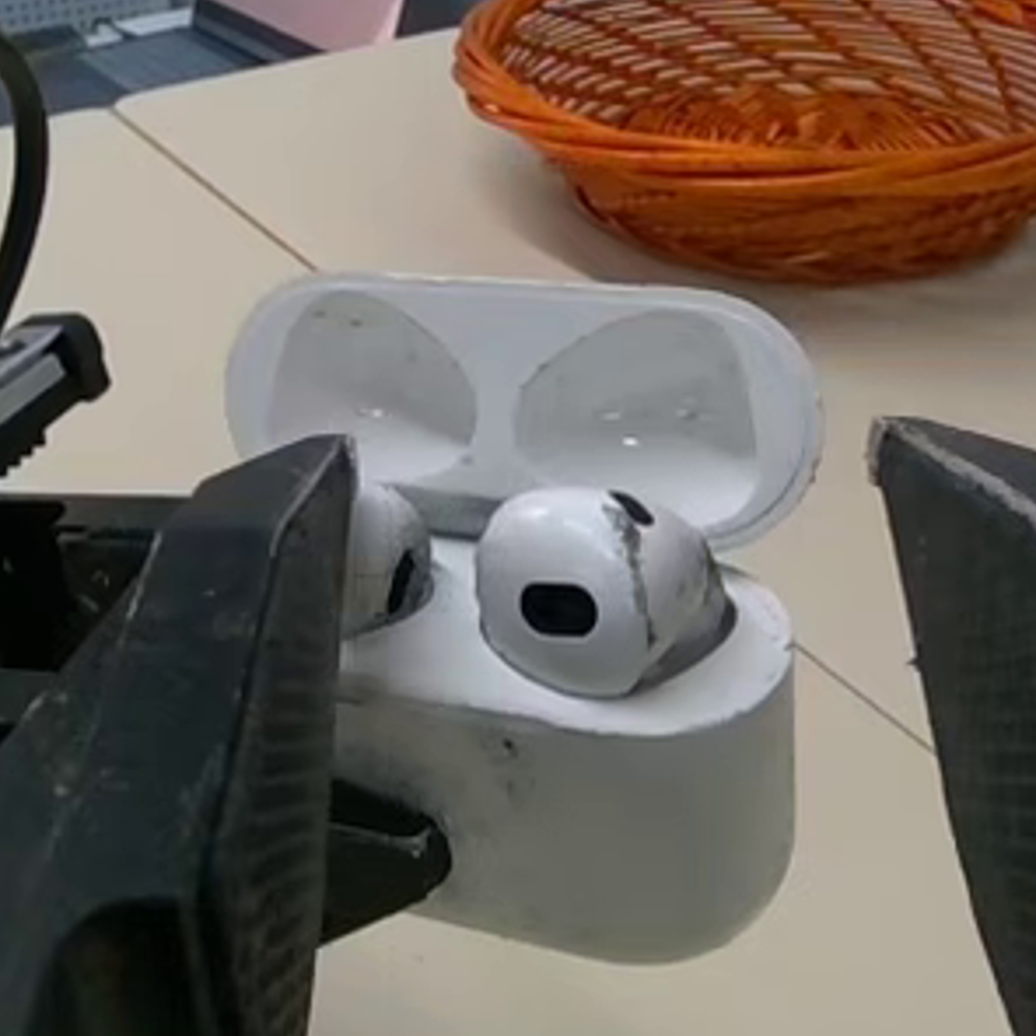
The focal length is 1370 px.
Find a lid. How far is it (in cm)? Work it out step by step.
Location: (481, 393)
Opposite edges: (227, 397), (819, 421)
Span in pixels = √((819 - 227)² + (421 - 397)²) = 592 px
Real span ≈ 5.9 cm
Distance = focal length · real span / span in pixels = 1370 · 5.9 / 592 = 13.7 cm
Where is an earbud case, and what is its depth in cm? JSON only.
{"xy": [621, 831], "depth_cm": 11.5}
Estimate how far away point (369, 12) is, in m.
1.086
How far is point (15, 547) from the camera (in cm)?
16.5
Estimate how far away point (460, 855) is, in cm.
12.1
